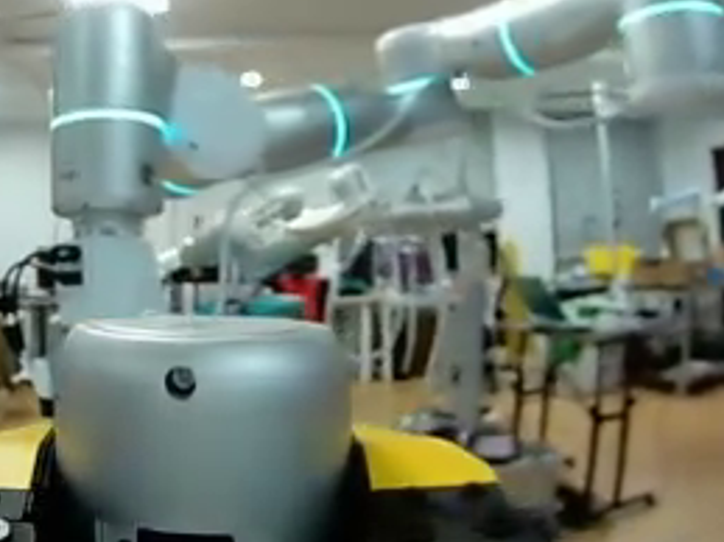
camera depth of the spot at <429, 37> (cm) = 76
camera depth of the spot at <107, 434> (cm) = 7
camera depth of the spot at <381, 356> (cm) = 500
camera depth of the spot at <482, 15> (cm) = 69
